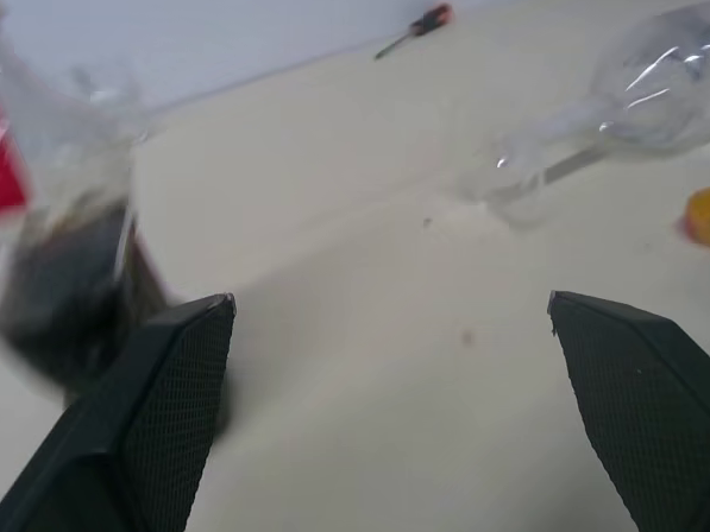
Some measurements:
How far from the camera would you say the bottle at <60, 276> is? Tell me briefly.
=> 12.1cm or so.
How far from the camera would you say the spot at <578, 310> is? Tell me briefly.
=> 9.0cm or so.
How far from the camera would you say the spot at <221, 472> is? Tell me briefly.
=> 14.5cm or so.
